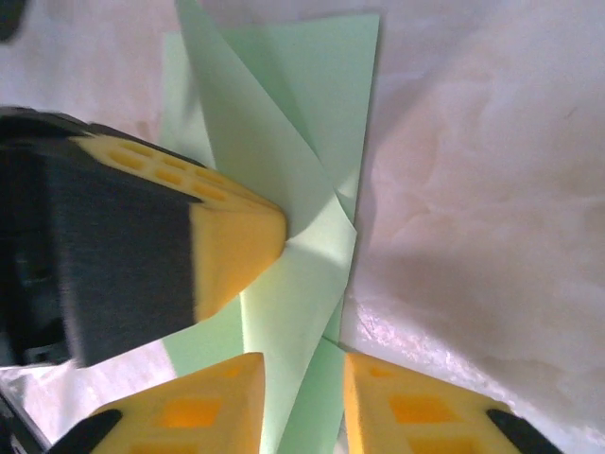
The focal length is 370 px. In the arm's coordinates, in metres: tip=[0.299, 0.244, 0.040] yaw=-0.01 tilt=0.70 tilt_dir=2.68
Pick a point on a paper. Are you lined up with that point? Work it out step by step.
Paper: pixel (293, 285)
Going straight down, the gripper lands at: (362, 330)
Offset right in the image: about -0.027 m
Offset up in the image: about 0.010 m
Image right, in the arm's axes = (cos(yaw), sin(yaw)) = (cos(-0.01), sin(-0.01)) = (1.000, -0.010)
Image up, in the arm's axes = (-sin(yaw), cos(yaw)) = (0.010, 1.000)
Move = offset right * image right + offset up * image up = -0.027 * (1.000, -0.010) + 0.010 * (0.010, 1.000) = (-0.027, 0.010) m
Goal = tip + move = (0.299, 0.244) + (-0.027, 0.010) = (0.272, 0.254) m
Distance to move = sqrt((-0.027)^2 + 0.010^2) = 0.029 m
Lined up (within 0.02 m)? 0.029 >= 0.02, so no
